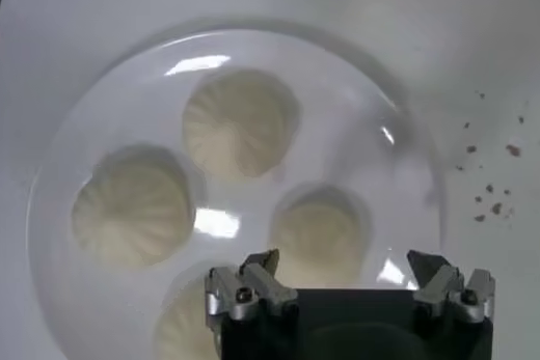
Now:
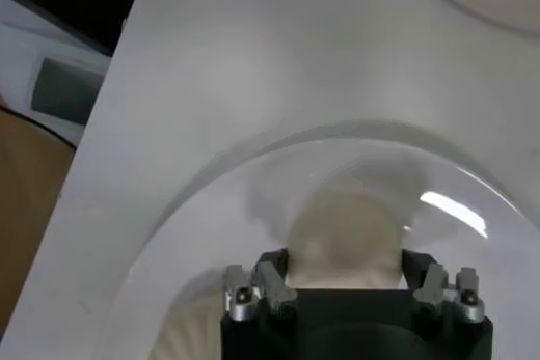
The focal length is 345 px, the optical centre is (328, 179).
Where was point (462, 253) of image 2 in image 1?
[342, 133]
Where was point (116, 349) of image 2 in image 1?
[48, 208]
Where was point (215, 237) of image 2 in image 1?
[127, 117]
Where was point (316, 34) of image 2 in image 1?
out of view
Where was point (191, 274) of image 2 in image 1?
[109, 149]
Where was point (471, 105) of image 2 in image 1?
[359, 6]
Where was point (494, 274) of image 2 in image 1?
[368, 150]
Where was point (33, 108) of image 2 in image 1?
out of view
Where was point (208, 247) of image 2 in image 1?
[121, 126]
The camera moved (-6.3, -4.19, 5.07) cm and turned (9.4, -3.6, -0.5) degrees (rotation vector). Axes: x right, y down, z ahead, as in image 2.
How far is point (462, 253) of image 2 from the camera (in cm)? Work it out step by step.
In image 1: (342, 133)
Lens distortion: small
With the camera's turn undone = (342, 133) rotated by (-9.4, 3.6, 0.5) degrees = (364, 190)
Shift in x = 364 − 462 = -98 px
Pixels from centre = 364 − 328 = 36 px
Depth = (focal length × move right − pixels from centre × move ahead) ÷ shift = (345 × (-6.3) − 36 × 5.07) ÷ (-98) = (-2173.5 − 182.52) ÷ (-98) = -2356.02 ÷ (-98) = 24.0 cm
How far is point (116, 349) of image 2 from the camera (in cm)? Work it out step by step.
In image 1: (48, 208)
Lens distortion: small
With the camera's turn undone = (48, 208) rotated by (-9.4, 3.6, 0.5) degrees = (75, 261)
Shift in y = 261 − 349 = -88 px
Pixels from centre = 261 − 179 = 82 px
Depth = (focal length × move down − pixels from centre × move ahead) ÷ shift = (345 × (-4.19) − 82 × 5.07) ÷ (-88) = (-1445.55 − 415.74) ÷ (-88) = -1861.29 ÷ (-88) = 21.2 cm
